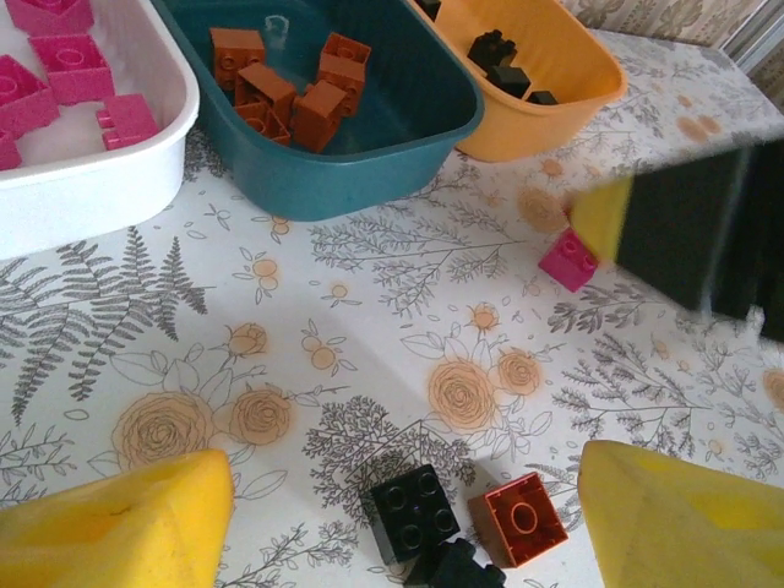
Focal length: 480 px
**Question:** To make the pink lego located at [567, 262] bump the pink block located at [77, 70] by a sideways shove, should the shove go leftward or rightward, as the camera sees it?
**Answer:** Leftward

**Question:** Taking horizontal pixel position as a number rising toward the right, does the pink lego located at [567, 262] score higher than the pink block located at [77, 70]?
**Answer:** Yes

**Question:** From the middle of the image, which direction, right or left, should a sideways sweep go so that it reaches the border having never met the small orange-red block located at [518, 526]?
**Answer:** Left

